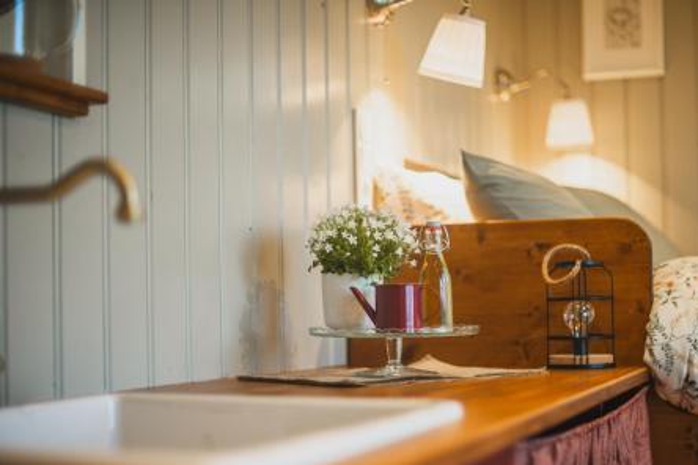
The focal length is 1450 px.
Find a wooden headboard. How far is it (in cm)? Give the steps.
Location: (522, 291)
Opposite edges: (349, 344), (651, 256)
Size in the image = sqrt((651 - 349)^2 + (344 - 256)^2) = 315 px
Actual size: about 51.8 cm
Distance = focal length * actual size / size in the image = 1450 * 51.8 / 315 = 238.4 cm
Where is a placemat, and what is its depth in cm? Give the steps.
Location: (420, 365)
Opposite edges: (238, 377), (546, 371)
Size in the image = sqrt((546 - 238)^2 + (377 - 371)^2) = 308 px
Actual size: about 44.1 cm
Distance = focal length * actual size / size in the image = 1450 * 44.1 / 308 = 207.6 cm
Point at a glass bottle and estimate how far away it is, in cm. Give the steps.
Location: (436, 277)
Opposite edges: (433, 220), (440, 329)
Size in the image = sqrt((440 - 433)^2 + (329 - 220)^2) = 109 px
Actual size: about 17.1 cm
Distance = focal length * actual size / size in the image = 1450 * 17.1 / 109 = 227.5 cm
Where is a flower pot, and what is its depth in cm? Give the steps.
Location: (345, 302)
Opposite edges: (338, 275), (352, 329)
Size in the image = sqrt((352 - 338)^2 + (329 - 275)^2) = 56 px
Actual size: about 8.4 cm
Distance = focal length * actual size / size in the image = 1450 * 8.4 / 56 = 217.5 cm
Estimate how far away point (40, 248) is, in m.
1.795
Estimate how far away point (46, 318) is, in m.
1.803
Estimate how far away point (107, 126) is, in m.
1.908
